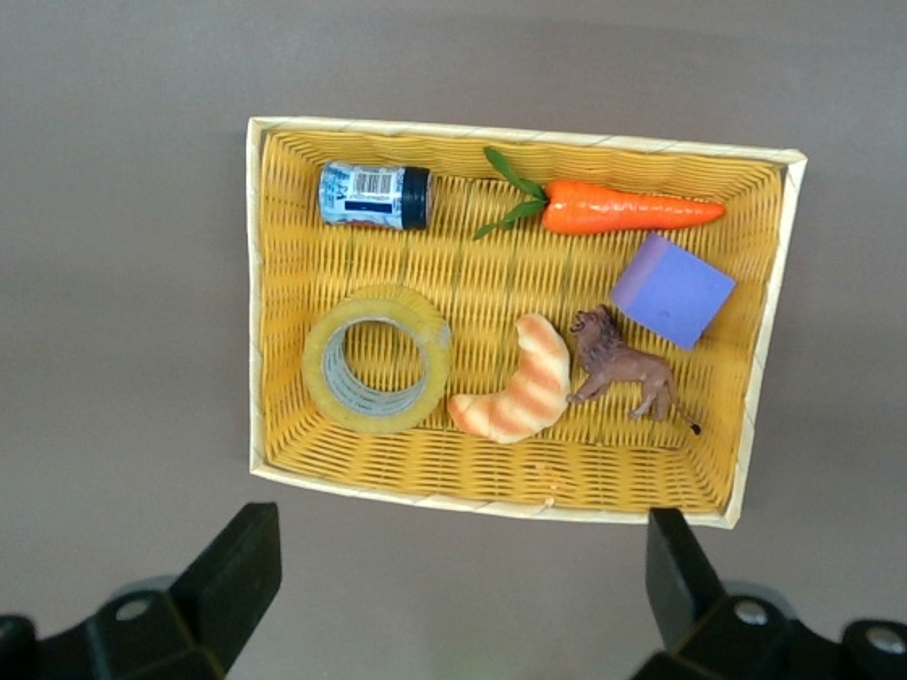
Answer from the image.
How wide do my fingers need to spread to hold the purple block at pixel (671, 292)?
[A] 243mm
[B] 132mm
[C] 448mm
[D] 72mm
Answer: D
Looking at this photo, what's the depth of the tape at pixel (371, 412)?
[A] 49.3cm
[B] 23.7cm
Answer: A
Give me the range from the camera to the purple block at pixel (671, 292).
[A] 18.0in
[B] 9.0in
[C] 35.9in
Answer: A
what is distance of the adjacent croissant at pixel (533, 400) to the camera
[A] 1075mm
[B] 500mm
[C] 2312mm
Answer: B
